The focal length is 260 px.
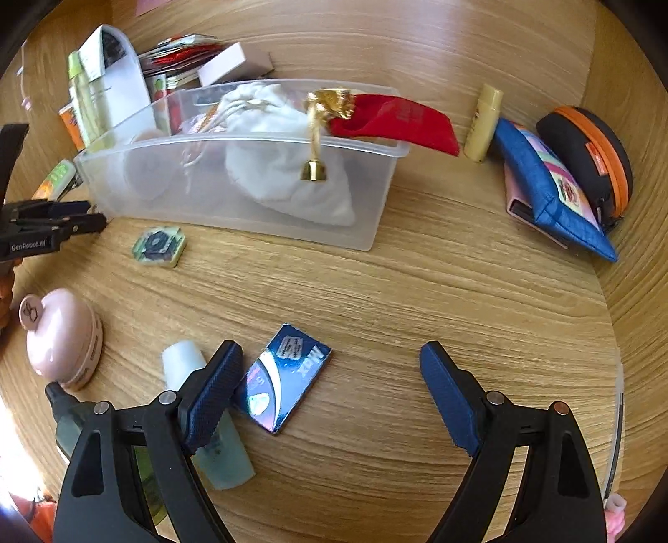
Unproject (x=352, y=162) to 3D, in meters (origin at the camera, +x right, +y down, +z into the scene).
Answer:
(0.011, -0.053, 0.110)

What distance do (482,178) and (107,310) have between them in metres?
0.365

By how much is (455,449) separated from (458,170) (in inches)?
10.28

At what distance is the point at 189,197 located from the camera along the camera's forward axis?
150mm

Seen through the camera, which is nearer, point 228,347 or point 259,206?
point 228,347

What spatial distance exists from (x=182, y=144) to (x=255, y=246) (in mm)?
80

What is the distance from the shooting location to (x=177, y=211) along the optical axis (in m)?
0.163

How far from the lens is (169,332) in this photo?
4.84 inches

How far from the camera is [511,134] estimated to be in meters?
0.198

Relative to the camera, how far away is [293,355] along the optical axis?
0.379 feet

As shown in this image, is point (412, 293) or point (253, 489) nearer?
point (253, 489)

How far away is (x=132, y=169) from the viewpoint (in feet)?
0.425

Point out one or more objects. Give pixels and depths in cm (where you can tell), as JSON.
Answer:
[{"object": "shiny blue packet", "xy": [284, 378], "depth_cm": 10.9}, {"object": "white drawstring pouch", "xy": [288, 167], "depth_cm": 12.0}, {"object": "red pouch", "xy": [397, 123], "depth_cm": 11.1}, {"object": "blue zip pouch", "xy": [551, 192]}, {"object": "pink round case", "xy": [63, 338]}, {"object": "small square tile", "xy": [159, 247], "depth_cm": 14.4}]

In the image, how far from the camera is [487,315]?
137 mm

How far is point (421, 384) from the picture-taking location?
0.113 m

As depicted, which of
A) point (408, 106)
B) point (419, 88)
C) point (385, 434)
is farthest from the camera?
point (419, 88)

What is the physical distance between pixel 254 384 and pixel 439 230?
0.160 metres

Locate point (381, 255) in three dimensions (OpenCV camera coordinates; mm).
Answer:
(33, -14, 161)
